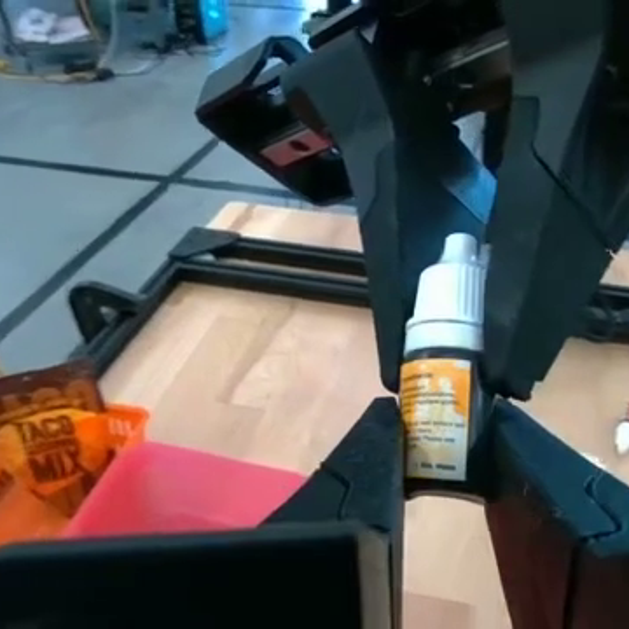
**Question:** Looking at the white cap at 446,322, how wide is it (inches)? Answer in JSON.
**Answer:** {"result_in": 0.5}

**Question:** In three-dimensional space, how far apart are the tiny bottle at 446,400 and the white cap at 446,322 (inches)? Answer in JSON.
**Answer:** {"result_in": 0.5}

